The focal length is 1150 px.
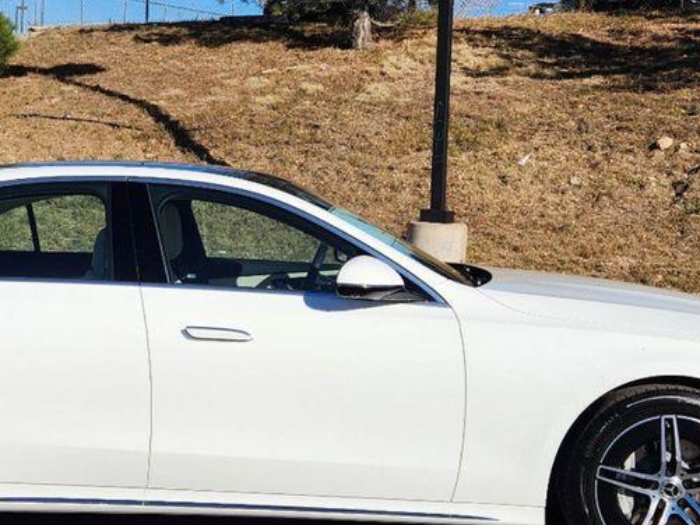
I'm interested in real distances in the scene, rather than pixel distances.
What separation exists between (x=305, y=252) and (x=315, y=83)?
16.1 meters

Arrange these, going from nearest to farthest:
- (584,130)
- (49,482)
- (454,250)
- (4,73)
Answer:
(49,482) → (454,250) → (584,130) → (4,73)

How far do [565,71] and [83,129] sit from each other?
318 inches

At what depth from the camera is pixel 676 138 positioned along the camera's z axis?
53.2 feet

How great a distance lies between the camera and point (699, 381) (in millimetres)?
4292

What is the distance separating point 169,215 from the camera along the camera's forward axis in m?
4.41

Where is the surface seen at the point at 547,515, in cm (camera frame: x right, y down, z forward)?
(71, 92, 437)

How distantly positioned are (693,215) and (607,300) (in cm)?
1013

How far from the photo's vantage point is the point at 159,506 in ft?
13.9

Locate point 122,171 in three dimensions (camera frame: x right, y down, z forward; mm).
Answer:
(-894, -359, 4463)

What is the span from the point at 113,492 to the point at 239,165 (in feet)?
39.5

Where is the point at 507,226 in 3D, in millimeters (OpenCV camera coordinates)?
(1877, -439, 14205)

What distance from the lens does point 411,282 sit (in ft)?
14.1

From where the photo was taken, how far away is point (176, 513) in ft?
13.9

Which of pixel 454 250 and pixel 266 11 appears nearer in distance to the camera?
pixel 454 250

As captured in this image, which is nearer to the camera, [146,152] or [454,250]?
[454,250]

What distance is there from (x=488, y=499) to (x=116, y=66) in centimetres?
1967

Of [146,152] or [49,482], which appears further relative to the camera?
[146,152]

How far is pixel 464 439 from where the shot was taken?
4220mm

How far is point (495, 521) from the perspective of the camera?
14.1 feet

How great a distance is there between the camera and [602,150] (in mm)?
16195

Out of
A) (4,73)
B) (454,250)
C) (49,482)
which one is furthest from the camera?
(4,73)

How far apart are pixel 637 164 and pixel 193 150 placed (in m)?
6.30
